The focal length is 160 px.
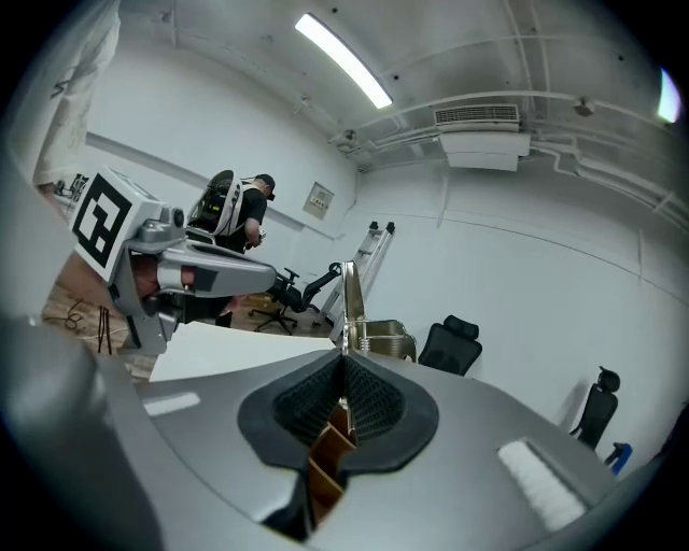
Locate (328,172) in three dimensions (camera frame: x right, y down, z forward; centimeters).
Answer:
(-27.2, -235.6, 346.4)

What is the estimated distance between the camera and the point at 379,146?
9.383 ft

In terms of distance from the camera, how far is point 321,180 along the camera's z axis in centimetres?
341.8

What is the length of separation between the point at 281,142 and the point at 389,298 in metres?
3.69

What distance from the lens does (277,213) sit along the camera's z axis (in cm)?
317.3

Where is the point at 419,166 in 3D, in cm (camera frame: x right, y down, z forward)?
(169.7, -230.4, 294.3)

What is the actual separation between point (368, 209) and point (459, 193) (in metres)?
1.97

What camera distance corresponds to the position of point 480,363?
157.5 centimetres

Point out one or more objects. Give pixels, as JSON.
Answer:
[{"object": "container", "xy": [324, 455]}]

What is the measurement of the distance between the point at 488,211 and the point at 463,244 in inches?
27.10

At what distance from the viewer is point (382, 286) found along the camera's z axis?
9.712 feet

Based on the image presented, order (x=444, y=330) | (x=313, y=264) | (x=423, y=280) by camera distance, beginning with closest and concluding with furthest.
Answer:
1. (x=444, y=330)
2. (x=423, y=280)
3. (x=313, y=264)

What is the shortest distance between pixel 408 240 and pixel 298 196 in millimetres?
2425

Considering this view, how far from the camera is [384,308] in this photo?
281.7 cm

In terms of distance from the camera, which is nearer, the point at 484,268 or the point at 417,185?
the point at 484,268

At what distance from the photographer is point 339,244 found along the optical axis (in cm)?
405.7

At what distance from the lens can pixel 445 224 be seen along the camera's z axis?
7.849ft

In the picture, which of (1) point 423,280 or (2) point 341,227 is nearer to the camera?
(1) point 423,280
